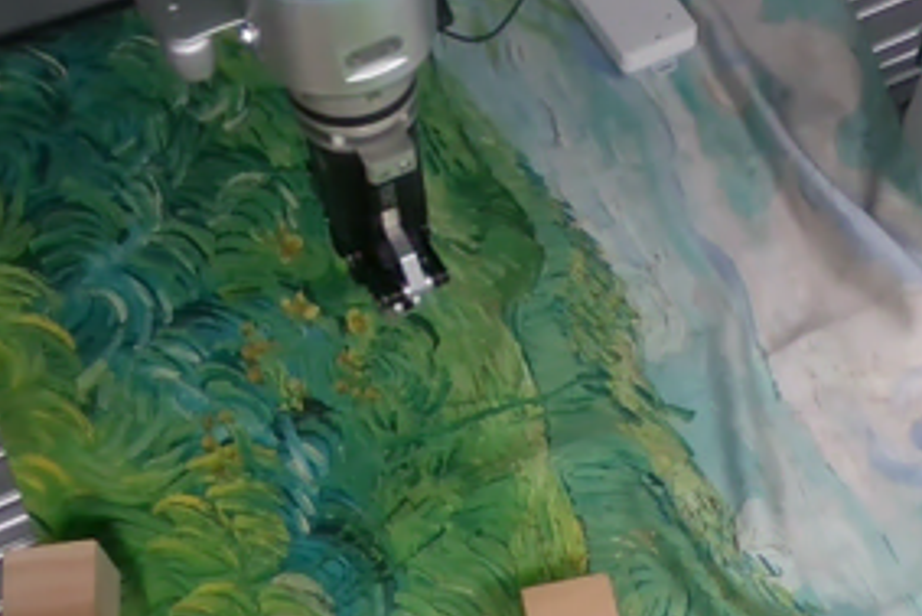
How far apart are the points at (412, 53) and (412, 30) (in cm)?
1.4
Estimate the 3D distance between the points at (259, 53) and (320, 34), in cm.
4.9
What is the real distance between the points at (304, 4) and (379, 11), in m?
0.03
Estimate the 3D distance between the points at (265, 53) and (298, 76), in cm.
1.9
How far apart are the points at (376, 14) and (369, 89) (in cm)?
4.7
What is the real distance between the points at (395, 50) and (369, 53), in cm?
1.5
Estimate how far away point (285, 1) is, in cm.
70.1
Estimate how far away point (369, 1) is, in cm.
70.2
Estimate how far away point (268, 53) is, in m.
0.73
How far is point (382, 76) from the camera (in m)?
0.74
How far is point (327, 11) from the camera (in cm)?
69.5
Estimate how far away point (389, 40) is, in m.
0.73
